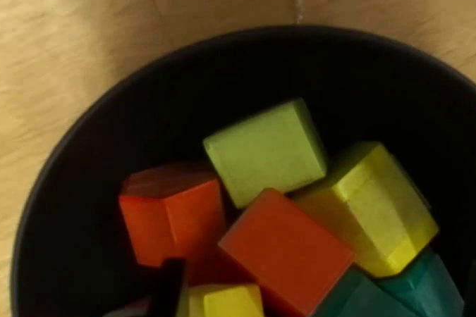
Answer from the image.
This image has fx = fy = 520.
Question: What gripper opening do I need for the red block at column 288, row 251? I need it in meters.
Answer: about 0.038 meters

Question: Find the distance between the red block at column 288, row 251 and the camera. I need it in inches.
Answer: about 6.6 inches

